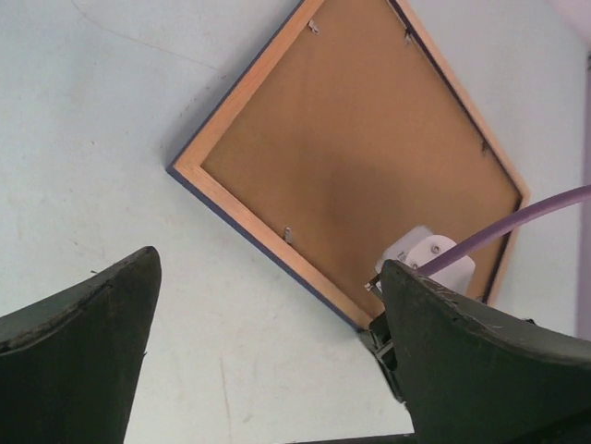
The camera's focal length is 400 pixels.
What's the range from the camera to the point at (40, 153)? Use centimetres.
25.4 cm.

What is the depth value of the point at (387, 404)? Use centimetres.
43.6 cm.

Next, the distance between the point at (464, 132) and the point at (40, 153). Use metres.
0.490 m.

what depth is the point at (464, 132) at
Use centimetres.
53.7 cm.

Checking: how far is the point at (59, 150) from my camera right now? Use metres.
0.260 m.

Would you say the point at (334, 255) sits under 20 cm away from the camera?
No.

